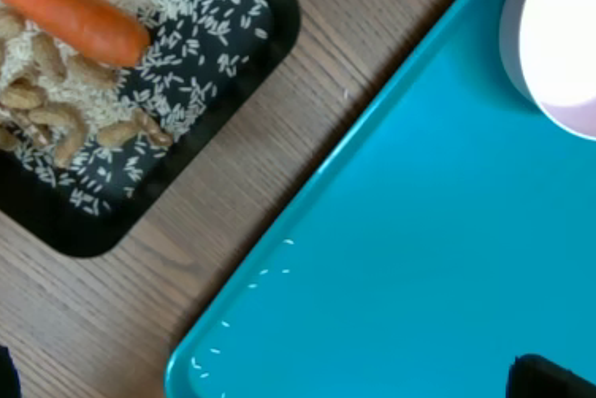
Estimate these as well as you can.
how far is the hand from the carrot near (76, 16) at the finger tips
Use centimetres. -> 22.1
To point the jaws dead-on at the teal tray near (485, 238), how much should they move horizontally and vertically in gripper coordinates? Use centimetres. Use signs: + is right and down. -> (14.7, 10.4)
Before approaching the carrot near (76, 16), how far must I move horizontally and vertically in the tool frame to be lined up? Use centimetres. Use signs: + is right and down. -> (-9.3, -3.8)
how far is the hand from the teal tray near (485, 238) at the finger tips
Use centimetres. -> 28.4
